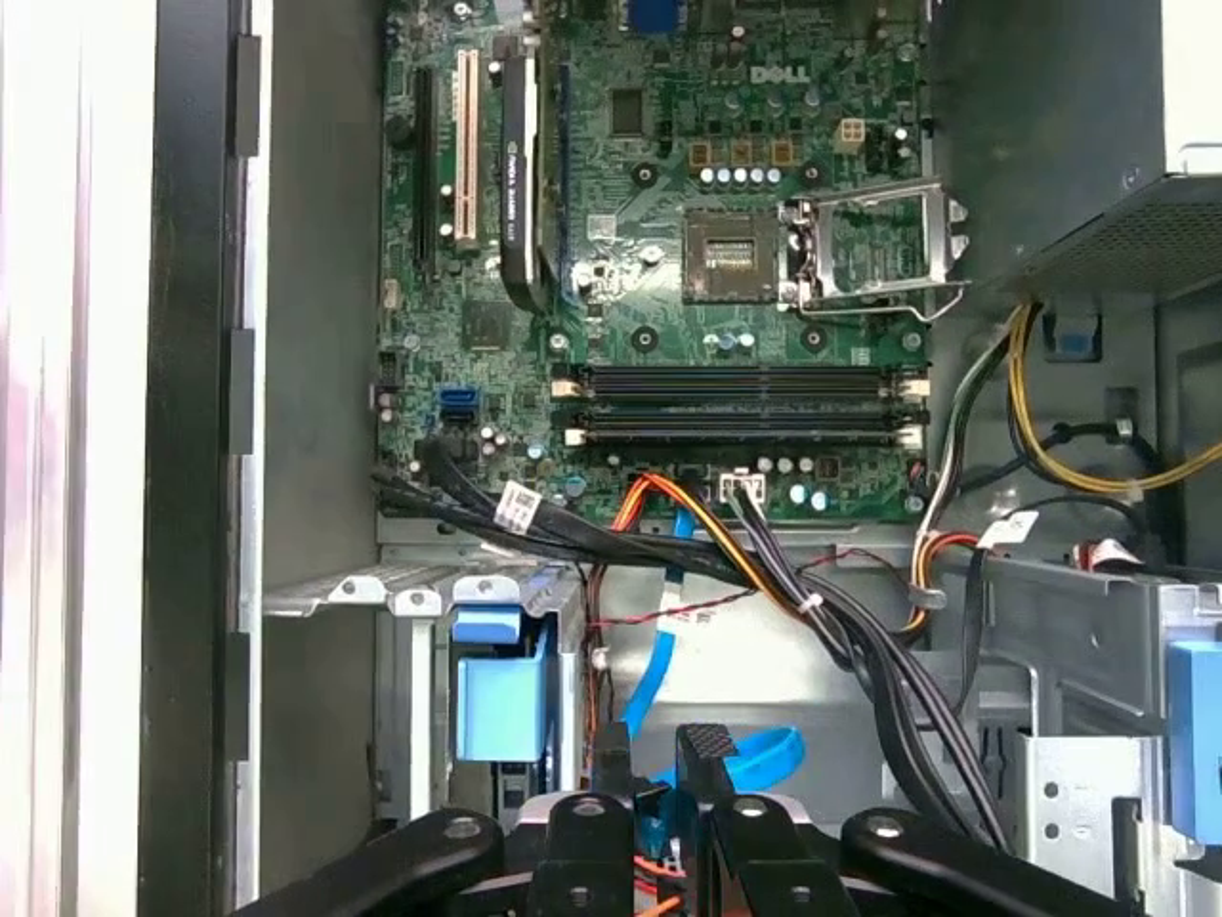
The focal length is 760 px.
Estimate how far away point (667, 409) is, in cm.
33.2
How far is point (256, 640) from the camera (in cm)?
18.8
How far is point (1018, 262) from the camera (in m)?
0.270
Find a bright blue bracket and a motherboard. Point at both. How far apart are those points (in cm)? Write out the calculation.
Bright blue bracket: at (503, 721), depth ≈ 19.5 cm
Motherboard: at (642, 277), depth ≈ 34.0 cm
Difference across the image ≈ 15.6 cm
Depth difference = 34.0 - 19.5 = 14.5 cm
Total distance = √(difference across the image² + depth difference²) = √(15.6² + 14.5²) = 21.3 cm
